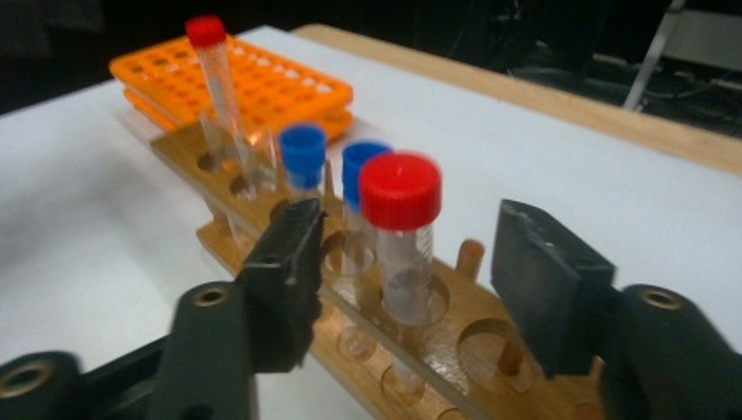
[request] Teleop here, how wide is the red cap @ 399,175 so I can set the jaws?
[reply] 0.019 m
